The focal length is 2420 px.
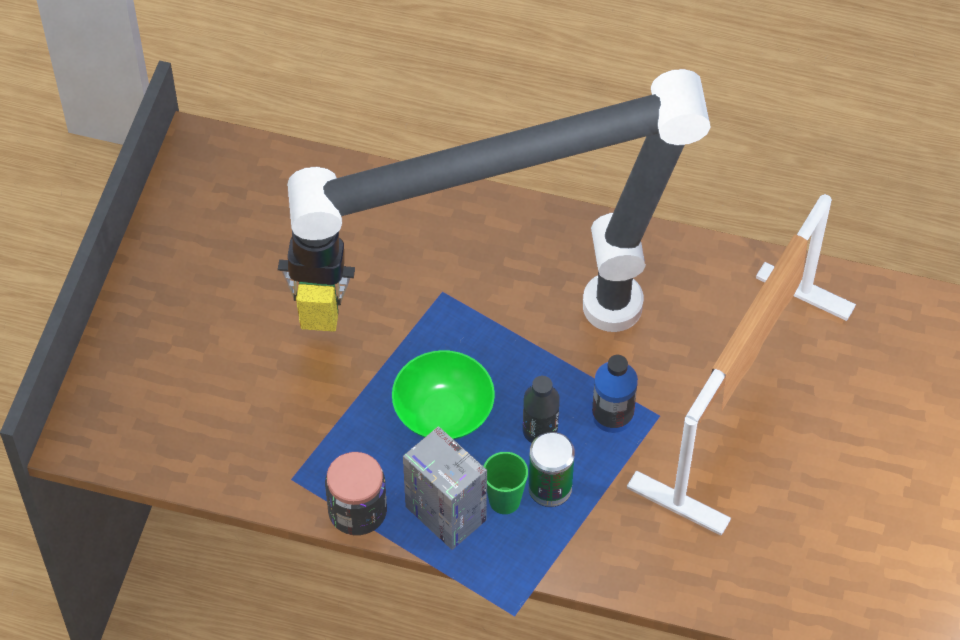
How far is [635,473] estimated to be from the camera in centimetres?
366.3

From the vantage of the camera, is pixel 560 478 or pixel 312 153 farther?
pixel 312 153

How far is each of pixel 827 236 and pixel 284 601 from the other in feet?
4.29

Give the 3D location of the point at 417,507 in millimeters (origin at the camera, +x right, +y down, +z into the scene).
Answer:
(-93, 279, 3603)

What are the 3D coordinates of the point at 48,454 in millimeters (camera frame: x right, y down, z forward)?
(-658, 205, 3691)

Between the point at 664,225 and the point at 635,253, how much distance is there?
0.29 m

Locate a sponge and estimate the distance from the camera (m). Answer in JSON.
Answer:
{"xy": [317, 306], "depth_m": 3.694}

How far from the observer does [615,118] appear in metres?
3.39

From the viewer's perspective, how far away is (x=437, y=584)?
4387mm

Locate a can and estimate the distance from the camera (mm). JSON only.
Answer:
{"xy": [551, 469], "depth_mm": 3543}

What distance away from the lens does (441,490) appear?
3.48 meters

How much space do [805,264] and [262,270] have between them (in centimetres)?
86.0

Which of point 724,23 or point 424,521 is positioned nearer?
point 424,521

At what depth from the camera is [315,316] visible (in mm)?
3719

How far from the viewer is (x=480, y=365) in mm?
3718

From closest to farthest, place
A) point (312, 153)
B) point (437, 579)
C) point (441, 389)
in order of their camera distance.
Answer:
point (441, 389)
point (312, 153)
point (437, 579)

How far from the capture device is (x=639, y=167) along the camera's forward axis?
349.5 cm

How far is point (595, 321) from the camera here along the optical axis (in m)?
3.80

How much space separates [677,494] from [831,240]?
131.5 centimetres
